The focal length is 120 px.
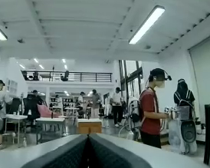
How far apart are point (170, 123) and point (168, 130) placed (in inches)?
27.22

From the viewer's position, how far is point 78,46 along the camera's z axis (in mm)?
3250

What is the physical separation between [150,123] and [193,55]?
9.038 ft

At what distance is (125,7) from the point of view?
193.8cm

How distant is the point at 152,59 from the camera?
399.6 centimetres

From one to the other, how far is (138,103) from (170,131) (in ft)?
6.849

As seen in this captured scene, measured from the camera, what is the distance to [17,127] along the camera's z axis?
245.8cm

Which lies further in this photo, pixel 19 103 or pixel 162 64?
pixel 162 64

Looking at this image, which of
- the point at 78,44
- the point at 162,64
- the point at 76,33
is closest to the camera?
the point at 76,33

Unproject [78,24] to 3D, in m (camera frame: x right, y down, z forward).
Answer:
(-0.562, -1.303, 2.315)

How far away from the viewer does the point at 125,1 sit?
1792 millimetres

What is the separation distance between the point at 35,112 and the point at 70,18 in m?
2.851

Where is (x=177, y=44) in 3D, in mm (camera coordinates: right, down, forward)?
(2214, -1139, 3162)

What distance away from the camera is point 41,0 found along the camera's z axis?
4.955 ft

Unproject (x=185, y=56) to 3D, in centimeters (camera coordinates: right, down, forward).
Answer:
(232.9, -74.9, 297.6)

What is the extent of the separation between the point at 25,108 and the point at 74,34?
104.88 inches

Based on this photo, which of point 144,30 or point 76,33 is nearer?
point 144,30

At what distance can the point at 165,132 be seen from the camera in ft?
10.882

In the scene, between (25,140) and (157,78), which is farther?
(25,140)

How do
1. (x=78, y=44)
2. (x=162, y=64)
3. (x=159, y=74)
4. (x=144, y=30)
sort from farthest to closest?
1. (x=162, y=64)
2. (x=78, y=44)
3. (x=144, y=30)
4. (x=159, y=74)

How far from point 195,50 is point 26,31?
4.488 metres

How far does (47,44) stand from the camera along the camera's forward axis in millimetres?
2832

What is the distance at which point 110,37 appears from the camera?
9.523 feet
